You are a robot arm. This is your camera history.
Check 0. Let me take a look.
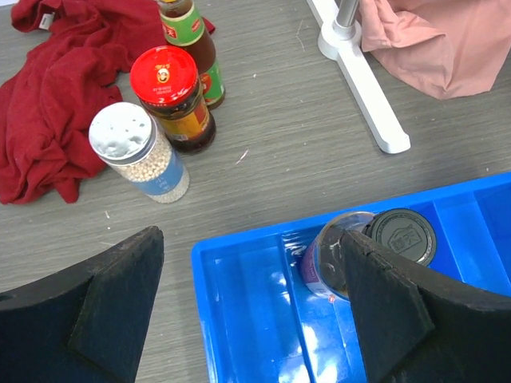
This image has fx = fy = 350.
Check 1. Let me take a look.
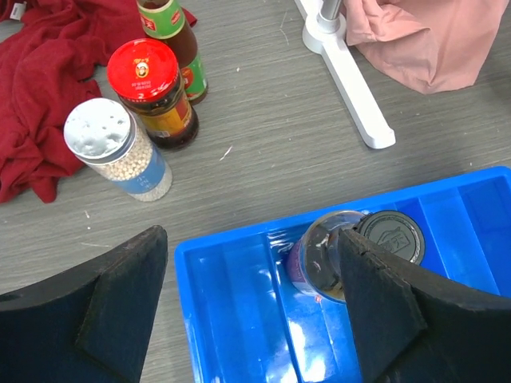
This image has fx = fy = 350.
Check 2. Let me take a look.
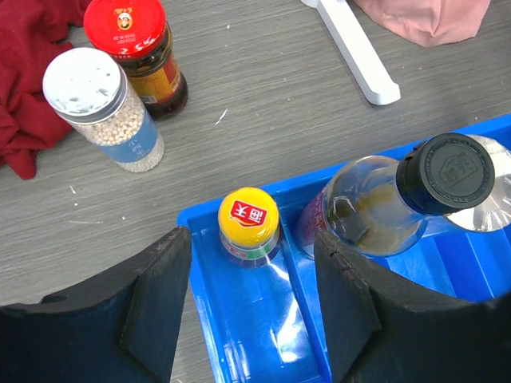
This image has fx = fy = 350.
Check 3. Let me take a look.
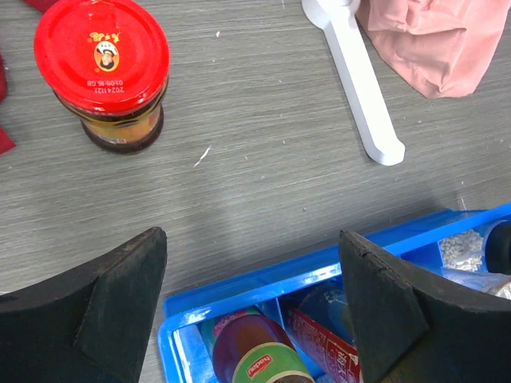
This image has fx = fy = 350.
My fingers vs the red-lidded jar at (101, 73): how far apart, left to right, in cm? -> left by 7.7
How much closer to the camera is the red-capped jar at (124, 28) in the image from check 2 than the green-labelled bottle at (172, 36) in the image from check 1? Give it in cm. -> 6.2
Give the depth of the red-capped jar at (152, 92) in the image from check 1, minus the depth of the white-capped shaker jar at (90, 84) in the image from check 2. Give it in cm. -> 6.3
